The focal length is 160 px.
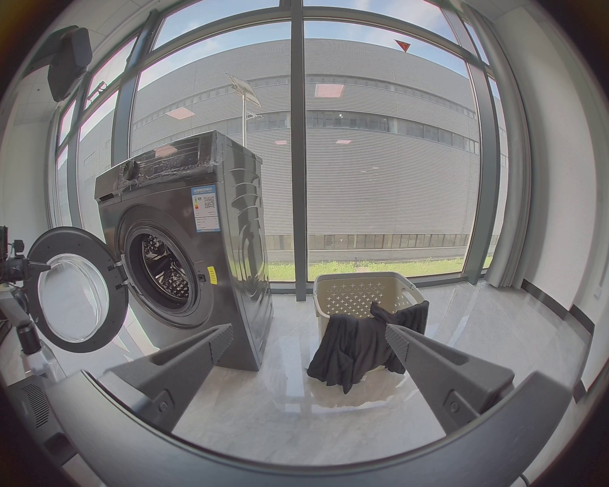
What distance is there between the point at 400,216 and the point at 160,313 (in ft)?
4.660

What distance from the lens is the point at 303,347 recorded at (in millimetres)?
718

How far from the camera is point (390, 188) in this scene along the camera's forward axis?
975mm

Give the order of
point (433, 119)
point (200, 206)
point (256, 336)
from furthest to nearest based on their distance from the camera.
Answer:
point (433, 119)
point (256, 336)
point (200, 206)

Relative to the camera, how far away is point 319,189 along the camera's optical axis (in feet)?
3.254

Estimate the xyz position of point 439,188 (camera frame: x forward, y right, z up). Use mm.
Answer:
(959, 974, 394)

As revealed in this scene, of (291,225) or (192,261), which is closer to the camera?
(192,261)

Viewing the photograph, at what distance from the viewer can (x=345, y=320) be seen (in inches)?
17.02

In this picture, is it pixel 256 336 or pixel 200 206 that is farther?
pixel 256 336

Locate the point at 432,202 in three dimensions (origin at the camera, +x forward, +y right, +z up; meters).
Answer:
(0.993, 0.927, 0.295)

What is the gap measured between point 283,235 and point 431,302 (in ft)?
3.688

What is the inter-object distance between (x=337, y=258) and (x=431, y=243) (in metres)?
0.765

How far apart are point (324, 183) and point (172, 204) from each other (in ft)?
2.707

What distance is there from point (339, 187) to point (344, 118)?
43.6cm

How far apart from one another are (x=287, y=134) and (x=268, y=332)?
3.629ft

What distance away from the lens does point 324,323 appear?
0.464 metres

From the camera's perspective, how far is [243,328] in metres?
0.479

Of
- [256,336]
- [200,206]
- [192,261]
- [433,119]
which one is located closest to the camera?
[200,206]

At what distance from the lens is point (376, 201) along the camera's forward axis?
1005 mm

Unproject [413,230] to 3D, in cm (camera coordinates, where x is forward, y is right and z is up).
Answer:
(106.2, 78.9, 8.9)

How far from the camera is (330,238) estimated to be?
1.093m

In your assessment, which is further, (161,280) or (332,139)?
(332,139)

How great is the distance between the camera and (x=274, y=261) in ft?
3.680
